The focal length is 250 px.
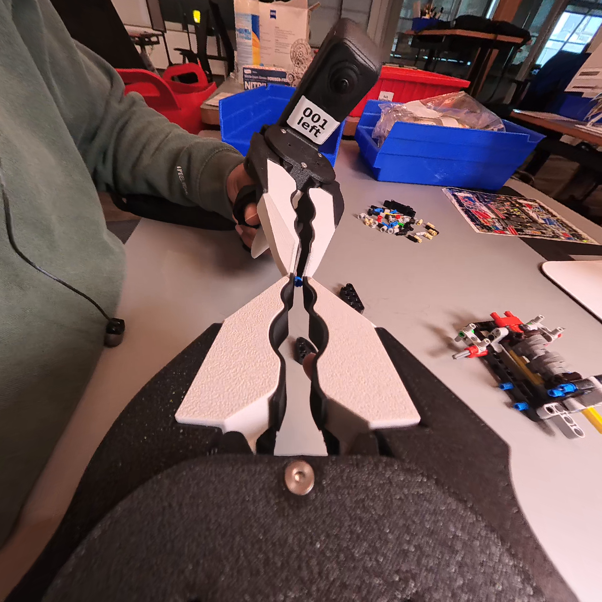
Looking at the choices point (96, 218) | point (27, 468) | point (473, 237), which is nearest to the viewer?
point (27, 468)

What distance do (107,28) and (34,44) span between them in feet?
3.49

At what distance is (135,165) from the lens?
31.3cm

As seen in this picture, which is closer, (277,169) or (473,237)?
(277,169)

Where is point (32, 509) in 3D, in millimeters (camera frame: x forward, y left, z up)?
(134, 143, -111)

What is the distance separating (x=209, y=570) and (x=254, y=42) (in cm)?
128.9

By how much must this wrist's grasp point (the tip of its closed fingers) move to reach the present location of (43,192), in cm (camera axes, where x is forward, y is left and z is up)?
(3.4, 19.0, 6.6)

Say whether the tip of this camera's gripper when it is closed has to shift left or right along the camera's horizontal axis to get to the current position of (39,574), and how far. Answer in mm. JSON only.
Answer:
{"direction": "left", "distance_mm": 42}

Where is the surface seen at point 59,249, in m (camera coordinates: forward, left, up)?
(0.191, 0.183, 0.039)

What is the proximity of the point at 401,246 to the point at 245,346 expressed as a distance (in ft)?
1.05

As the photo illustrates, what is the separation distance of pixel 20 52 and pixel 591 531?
19.51 inches

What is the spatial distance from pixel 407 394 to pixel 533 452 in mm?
188

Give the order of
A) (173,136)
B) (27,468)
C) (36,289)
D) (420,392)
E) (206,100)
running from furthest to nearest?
(206,100) → (173,136) → (36,289) → (27,468) → (420,392)

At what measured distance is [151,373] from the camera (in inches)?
7.57

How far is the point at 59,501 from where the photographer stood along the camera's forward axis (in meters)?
0.14

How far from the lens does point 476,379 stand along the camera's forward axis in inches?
8.39

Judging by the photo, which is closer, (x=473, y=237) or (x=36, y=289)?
(x=36, y=289)

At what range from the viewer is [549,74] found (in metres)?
2.65

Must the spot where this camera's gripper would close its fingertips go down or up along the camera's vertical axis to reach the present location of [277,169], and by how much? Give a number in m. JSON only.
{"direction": "up", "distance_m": 0.088}

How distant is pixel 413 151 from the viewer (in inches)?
18.16

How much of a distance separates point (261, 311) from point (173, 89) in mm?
1254

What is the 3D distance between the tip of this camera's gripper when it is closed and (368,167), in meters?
0.52

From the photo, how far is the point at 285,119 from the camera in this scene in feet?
0.75

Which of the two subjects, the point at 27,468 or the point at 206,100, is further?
the point at 206,100

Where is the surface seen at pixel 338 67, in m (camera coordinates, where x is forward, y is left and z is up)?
(0.181, -0.027, 0.167)

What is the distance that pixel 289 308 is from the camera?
0.430ft

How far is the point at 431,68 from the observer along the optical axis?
3.14 meters
